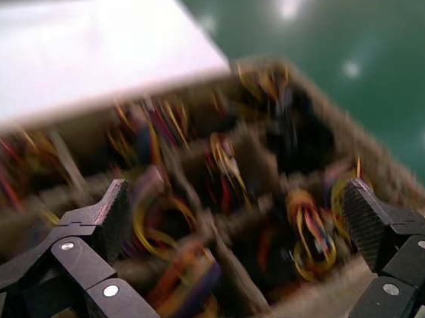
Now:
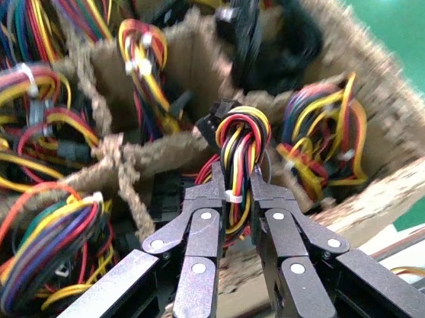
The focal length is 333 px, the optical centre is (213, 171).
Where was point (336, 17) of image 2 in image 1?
[339, 120]
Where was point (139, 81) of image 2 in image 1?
[231, 175]
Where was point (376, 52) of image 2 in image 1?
[372, 144]
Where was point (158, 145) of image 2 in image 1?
[239, 217]
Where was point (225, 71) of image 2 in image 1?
[273, 162]
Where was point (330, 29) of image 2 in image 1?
[338, 130]
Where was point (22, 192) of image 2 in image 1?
[156, 255]
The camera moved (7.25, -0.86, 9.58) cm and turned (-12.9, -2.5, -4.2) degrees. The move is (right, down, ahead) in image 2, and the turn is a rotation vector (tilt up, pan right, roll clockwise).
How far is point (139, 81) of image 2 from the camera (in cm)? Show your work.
Same point in image 1: (231, 175)
Lens distortion: small
Without the rotation = (231, 175) rotated by (12.9, 2.5, 4.2) degrees = (249, 101)
Shift in x = 249 - 139 = 110 px
Pixels from centre = 249 - 213 = 36 px
Depth = (focal length · move right - pixels from centre · move ahead) / shift = (333 · 7.25 - 36 · 9.58) / 110 = (2414.25 - 344.88) / 110 = 2069.37 / 110 = 18.8 cm
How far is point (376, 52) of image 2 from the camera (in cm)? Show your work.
Same point in image 1: (372, 144)
Lens distortion: small
Without the rotation = (372, 144) rotated by (12.9, 2.5, 4.2) degrees = (402, 78)
Shift in x = 402 - 376 = 26 px
Pixels from centre = 402 - 213 = 189 px
Depth = (focal length · move right - pixels from centre · move ahead) / shift = (333 · 7.25 - 189 · 9.58) / 26 = (2414.25 - 1810.62) / 26 = 603.63 / 26 = 23.2 cm
